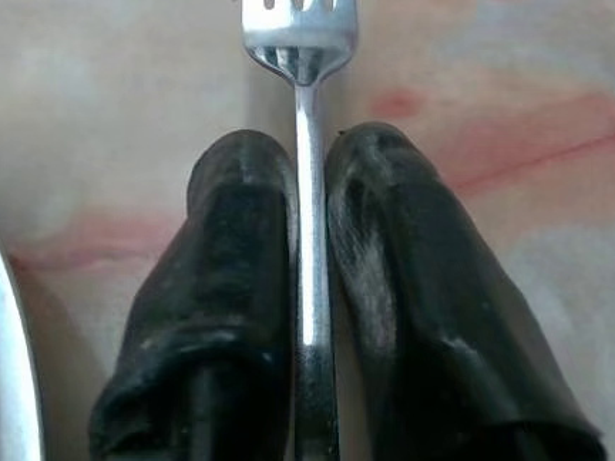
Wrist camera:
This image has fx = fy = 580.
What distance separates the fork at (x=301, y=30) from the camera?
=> 12.1 cm
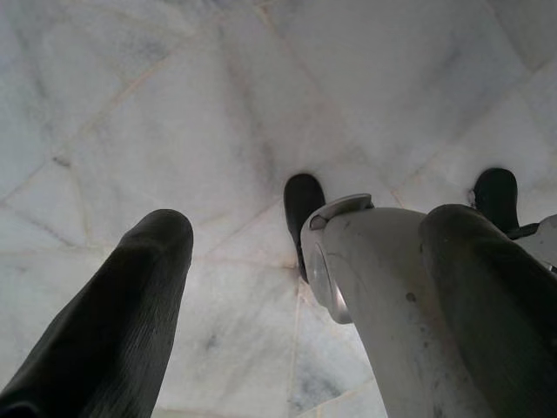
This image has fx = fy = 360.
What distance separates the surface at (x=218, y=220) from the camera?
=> 59.9 cm
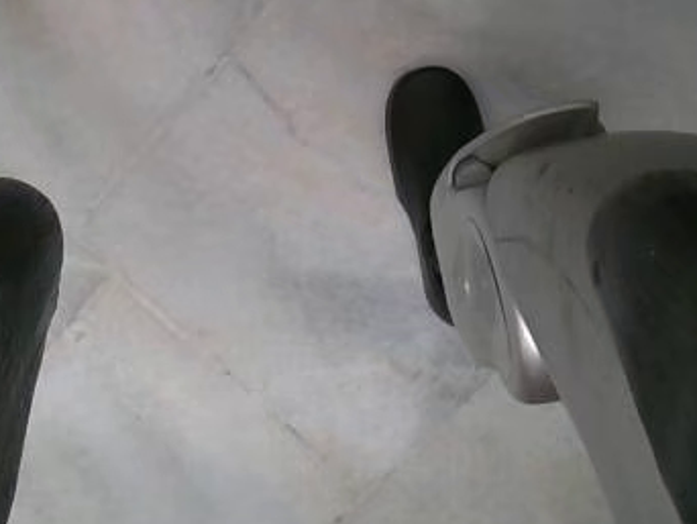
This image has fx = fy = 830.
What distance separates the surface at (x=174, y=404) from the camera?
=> 64.9 cm
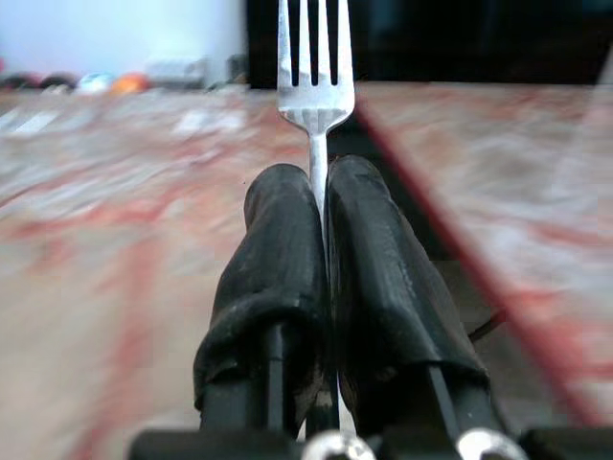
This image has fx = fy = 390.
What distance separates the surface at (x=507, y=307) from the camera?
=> 28.5 cm
